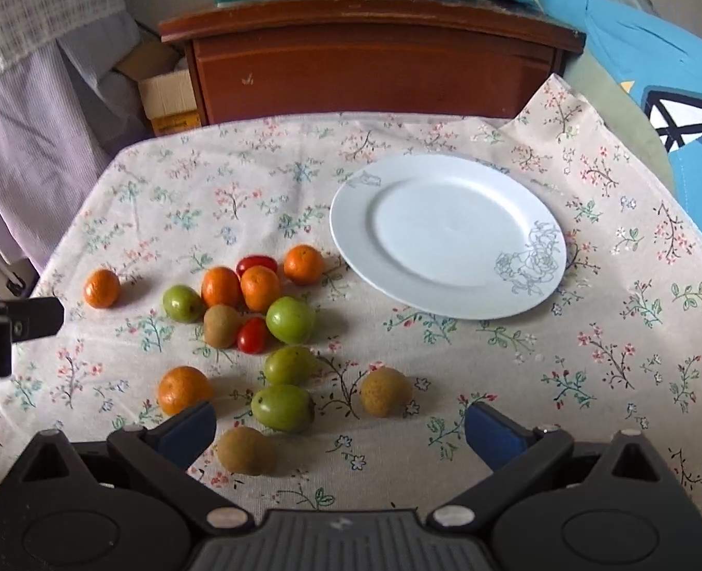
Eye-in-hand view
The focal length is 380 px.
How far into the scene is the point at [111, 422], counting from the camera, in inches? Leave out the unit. 8.3
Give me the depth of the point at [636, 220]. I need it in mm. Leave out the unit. 285
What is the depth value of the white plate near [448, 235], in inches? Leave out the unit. 12.5
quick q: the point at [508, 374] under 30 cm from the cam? Yes
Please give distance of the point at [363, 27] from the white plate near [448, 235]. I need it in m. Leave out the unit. 0.256
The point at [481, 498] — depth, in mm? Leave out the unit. 59
